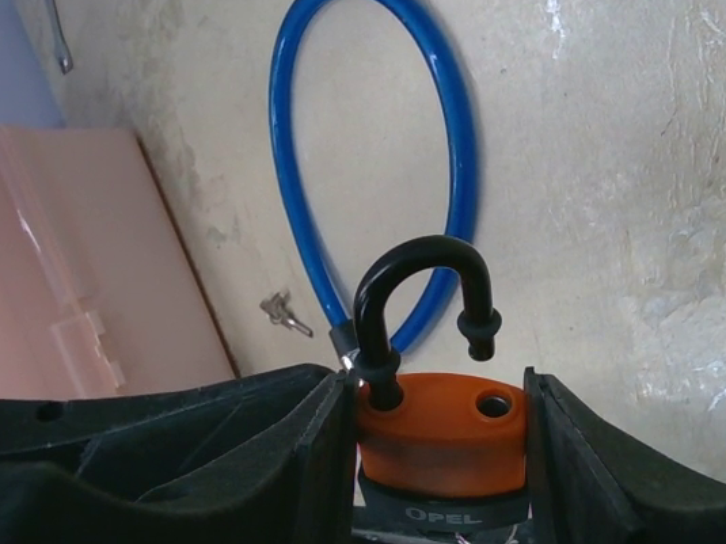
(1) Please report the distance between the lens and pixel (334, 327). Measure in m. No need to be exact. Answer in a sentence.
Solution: The range from the camera to pixel (334, 327) is 0.41 m.
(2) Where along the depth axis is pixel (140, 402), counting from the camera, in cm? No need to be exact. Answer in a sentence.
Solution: The z-distance from the camera to pixel (140, 402) is 18 cm.
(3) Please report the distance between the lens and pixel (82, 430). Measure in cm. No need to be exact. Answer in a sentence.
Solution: The camera is separated from pixel (82, 430) by 17 cm.
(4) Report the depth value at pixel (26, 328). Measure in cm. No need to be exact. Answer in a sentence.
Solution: Pixel (26, 328) appears at a camera distance of 51 cm.
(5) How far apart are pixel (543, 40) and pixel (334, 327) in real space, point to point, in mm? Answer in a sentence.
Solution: In the real scene, pixel (543, 40) and pixel (334, 327) are separated by 234 mm, point to point.
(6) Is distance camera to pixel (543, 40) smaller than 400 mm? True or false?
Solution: True
